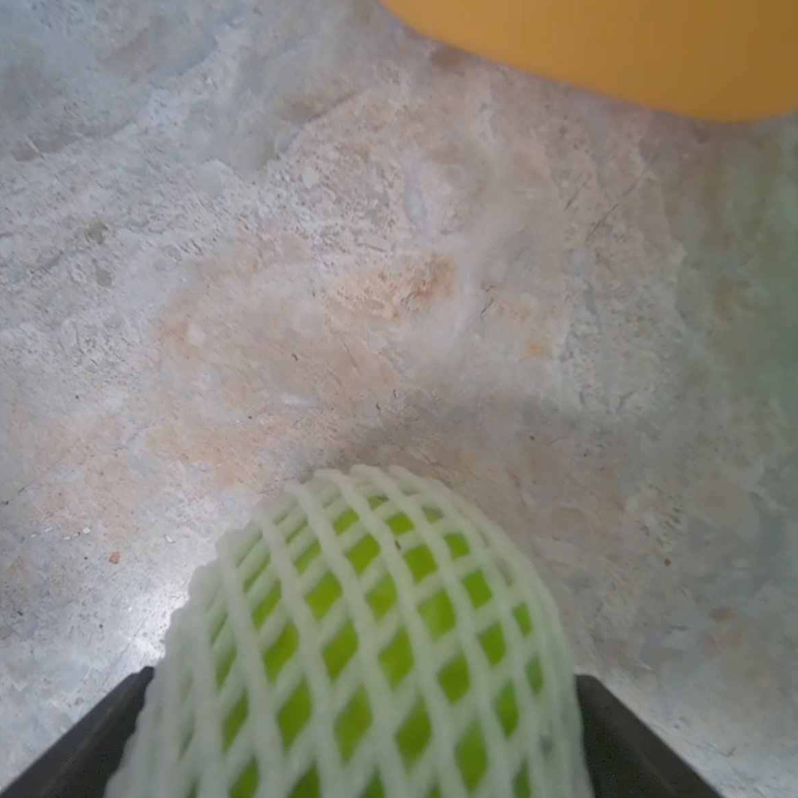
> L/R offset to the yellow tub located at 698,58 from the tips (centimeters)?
Right: 7.1 centimeters
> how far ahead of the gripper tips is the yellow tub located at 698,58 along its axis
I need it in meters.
0.058 meters
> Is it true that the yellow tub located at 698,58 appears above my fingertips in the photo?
Yes
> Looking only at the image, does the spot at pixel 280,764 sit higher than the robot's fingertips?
No
